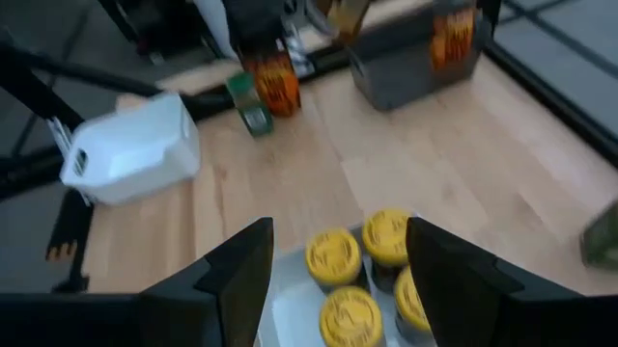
Compared with the jaws, the green-lidded jar seen at x=252, y=109 is off to the left.
